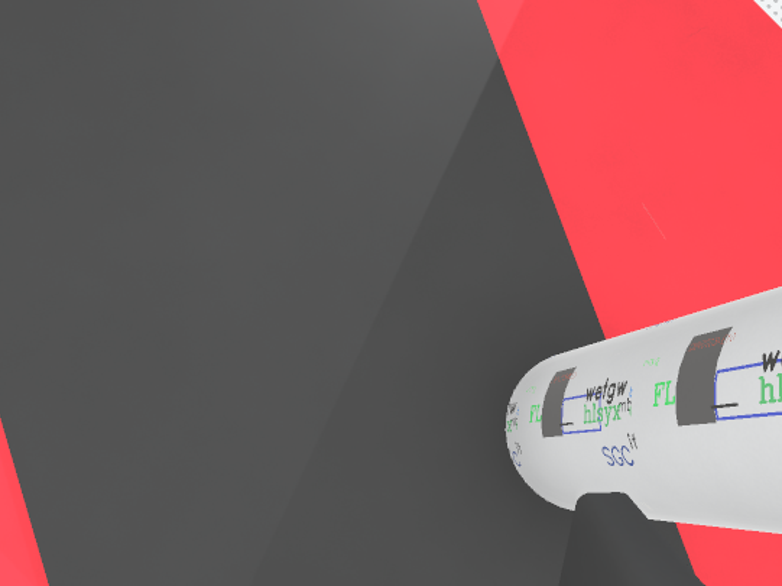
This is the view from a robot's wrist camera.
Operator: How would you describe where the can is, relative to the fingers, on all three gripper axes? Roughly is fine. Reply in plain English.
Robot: Estimate: 4 inches to the right, 0 inches up and 1 inch forward.
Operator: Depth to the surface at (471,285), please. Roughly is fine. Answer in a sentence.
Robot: I'd estimate 11 inches.
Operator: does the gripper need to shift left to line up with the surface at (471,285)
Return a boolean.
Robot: false
